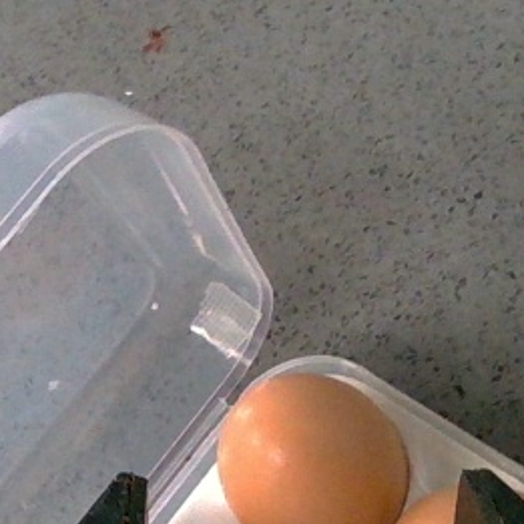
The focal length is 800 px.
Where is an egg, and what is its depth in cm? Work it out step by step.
Position in the image: (312, 460)
Opposite edges: (217, 456), (406, 464)
Apparent span = sqrt((406 - 217)^2 + (464 - 456)^2) = 189 px
Actual span: about 4.1 cm
Distance = focal length * actual span / apparent span = 800 * 4.1 / 189 = 17.4 cm
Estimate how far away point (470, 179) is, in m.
0.250
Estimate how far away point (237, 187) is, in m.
0.286
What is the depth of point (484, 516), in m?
0.087
